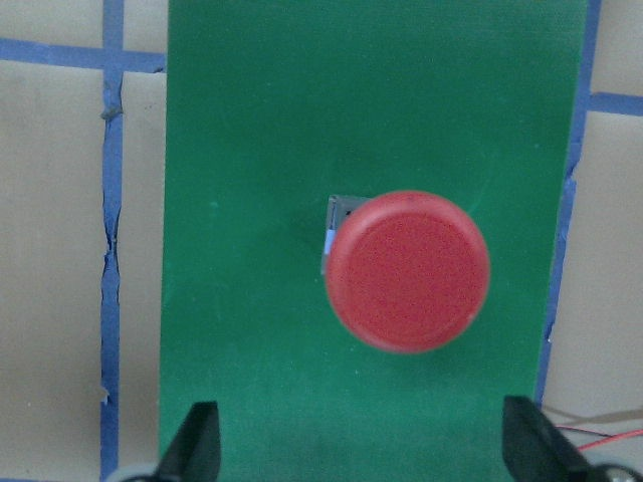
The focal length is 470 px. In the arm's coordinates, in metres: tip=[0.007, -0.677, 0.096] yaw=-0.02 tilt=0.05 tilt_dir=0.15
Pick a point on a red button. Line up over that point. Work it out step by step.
Red button: at (407, 266)
Spot straight below the gripper: (350, 380)
Error right in the image ≈ 0.010 m
Error up in the image ≈ 0.054 m
Image right, in the arm's axes = (cos(yaw), sin(yaw)) = (cos(-0.02), sin(-0.02)) = (1.000, -0.020)
Image up, in the arm's axes = (-sin(yaw), cos(yaw)) = (0.020, 1.000)
Move = error right × image right + error up × image up = 0.010 × (1.000, -0.020) + 0.054 × (0.020, 1.000) = (0.011, 0.054) m
Target = tip + move = (0.007, -0.677) + (0.011, 0.054) = (0.018, -0.623) m
Length of the move = √(0.011² + 0.054²) = 0.055 m
Already lined up (within 0.02 m)? 0.055 ≥ 0.02, so no
